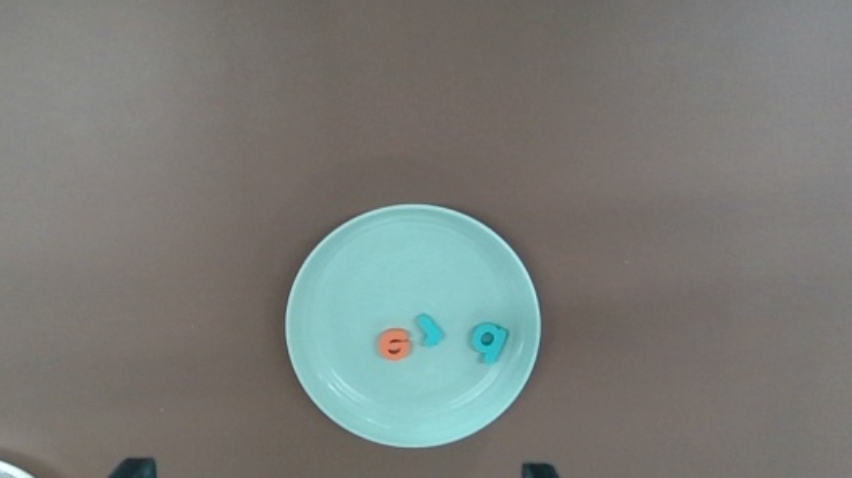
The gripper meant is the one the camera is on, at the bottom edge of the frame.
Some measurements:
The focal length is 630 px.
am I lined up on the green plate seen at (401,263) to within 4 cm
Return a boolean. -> True
